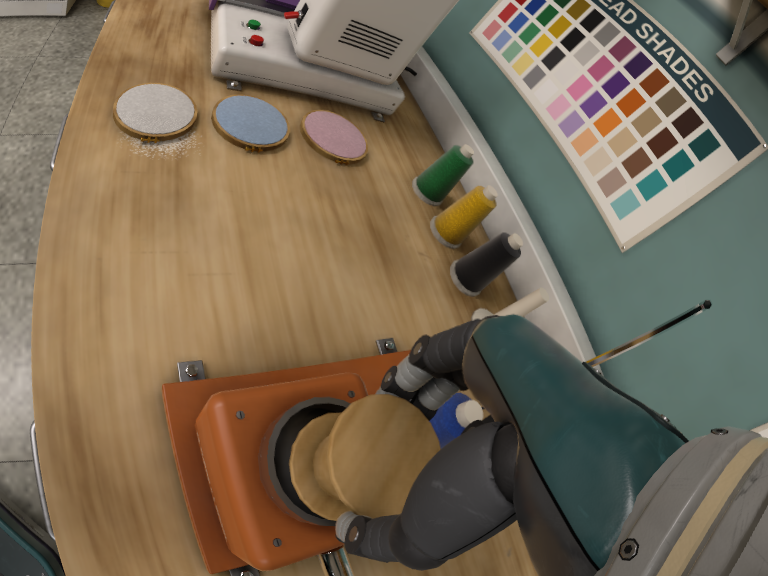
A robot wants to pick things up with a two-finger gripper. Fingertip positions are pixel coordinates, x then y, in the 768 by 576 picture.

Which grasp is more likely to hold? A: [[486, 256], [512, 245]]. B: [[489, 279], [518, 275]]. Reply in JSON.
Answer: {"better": "A", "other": "misses"}

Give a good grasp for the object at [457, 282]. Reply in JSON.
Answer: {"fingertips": [[489, 232], [512, 270]]}

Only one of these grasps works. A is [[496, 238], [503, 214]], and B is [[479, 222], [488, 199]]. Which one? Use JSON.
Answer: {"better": "B", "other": "misses"}

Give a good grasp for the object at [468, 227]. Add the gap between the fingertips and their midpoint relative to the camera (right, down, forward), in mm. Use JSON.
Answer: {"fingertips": [[467, 187], [488, 221]], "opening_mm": 64, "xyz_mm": [140, -125, 562]}

